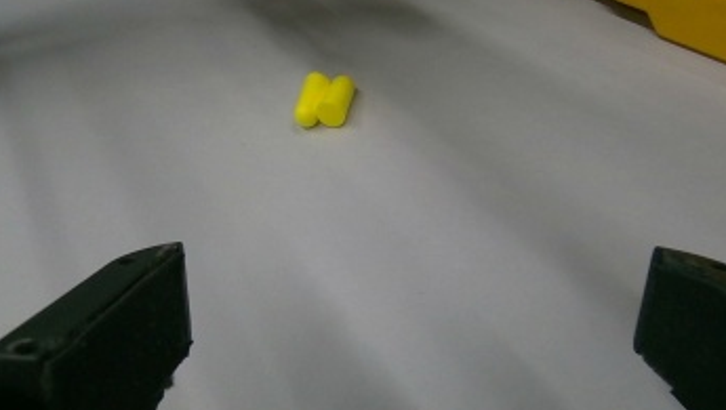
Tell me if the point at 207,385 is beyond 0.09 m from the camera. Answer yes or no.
Yes.
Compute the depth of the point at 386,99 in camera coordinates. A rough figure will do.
~0.20 m.
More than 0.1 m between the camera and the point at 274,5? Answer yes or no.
Yes.
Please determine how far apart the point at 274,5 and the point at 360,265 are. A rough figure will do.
~0.19 m.
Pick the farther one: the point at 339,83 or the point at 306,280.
The point at 339,83.
